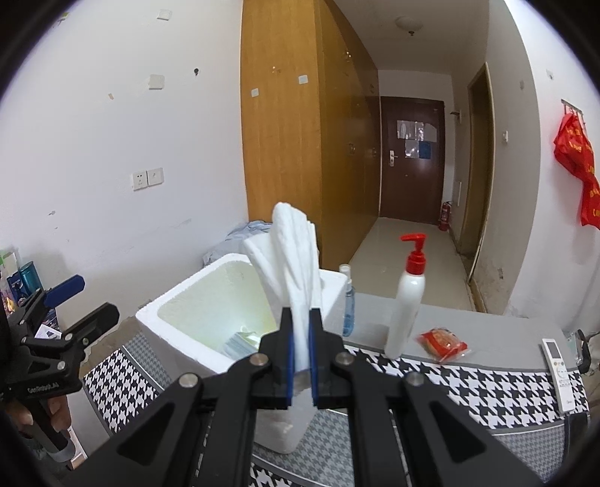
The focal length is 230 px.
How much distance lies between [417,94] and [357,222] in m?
2.485

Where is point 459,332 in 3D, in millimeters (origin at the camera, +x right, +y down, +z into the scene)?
(305, 148, 343)

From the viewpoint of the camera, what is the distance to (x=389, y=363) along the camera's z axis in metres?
0.315

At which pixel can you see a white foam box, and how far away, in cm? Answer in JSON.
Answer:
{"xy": [176, 311], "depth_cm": 22.8}

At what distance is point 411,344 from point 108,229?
1.173 metres

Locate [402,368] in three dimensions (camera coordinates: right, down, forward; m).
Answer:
(0.158, 0.177, 0.300)

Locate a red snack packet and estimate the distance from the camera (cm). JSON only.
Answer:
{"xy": [443, 345], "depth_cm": 30.3}

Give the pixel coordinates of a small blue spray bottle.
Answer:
(348, 300)

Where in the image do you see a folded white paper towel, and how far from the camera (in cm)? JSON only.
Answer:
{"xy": [296, 262], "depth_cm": 12.5}

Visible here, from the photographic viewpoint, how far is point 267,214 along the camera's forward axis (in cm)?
159.7

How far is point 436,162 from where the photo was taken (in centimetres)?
288.5

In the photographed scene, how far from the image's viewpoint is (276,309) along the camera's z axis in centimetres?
13.4

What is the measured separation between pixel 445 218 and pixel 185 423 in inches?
147.14

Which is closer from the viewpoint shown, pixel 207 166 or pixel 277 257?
pixel 277 257

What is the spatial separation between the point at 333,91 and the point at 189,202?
1.178 meters

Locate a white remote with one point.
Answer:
(559, 363)

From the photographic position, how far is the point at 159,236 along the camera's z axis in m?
1.038

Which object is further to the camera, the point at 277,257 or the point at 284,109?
the point at 284,109

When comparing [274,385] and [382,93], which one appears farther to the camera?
[382,93]

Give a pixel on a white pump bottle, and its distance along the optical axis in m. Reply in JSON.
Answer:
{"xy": [407, 300], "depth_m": 0.277}

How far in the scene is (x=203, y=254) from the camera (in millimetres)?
1347

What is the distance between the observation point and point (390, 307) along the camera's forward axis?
44.4 cm
